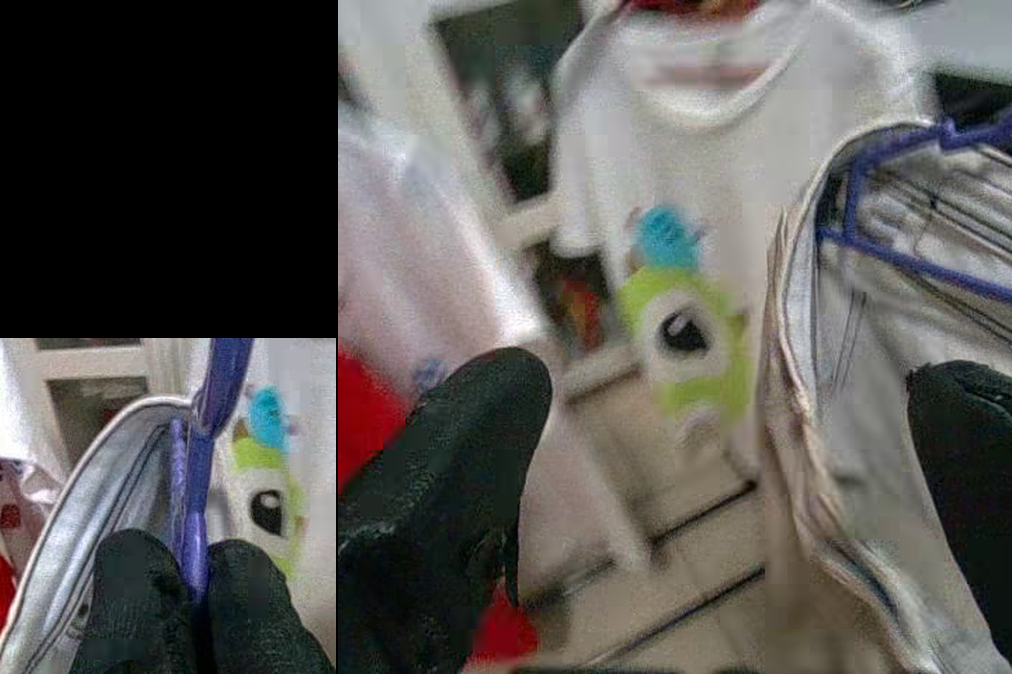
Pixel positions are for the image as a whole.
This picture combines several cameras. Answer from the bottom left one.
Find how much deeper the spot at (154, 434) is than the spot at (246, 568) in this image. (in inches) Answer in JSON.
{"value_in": 3.1}
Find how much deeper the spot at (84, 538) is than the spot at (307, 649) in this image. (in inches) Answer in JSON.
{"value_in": 4.1}
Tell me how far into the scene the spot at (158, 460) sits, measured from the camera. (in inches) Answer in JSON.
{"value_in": 6.6}
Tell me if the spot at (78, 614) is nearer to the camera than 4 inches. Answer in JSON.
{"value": false}
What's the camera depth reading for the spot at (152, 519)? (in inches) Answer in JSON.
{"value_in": 6.9}
